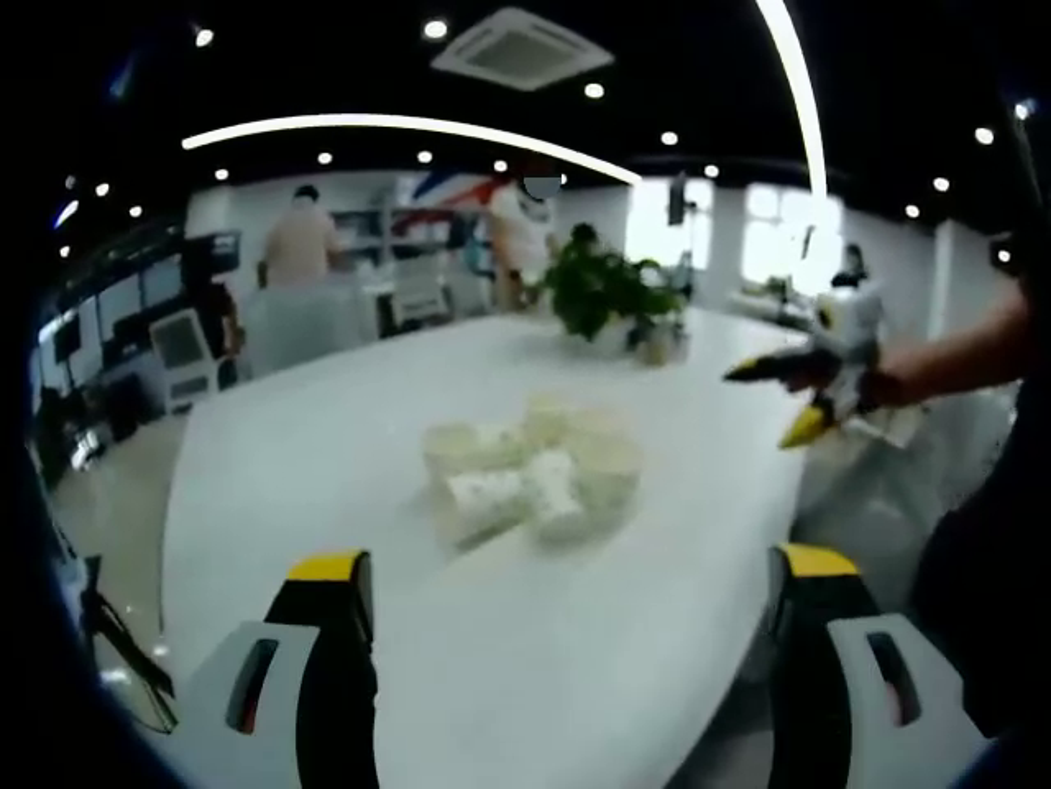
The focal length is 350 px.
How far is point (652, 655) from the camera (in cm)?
23.2
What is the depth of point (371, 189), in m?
3.801
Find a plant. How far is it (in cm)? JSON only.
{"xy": [596, 286], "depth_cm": 79.9}
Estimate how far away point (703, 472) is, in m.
0.476
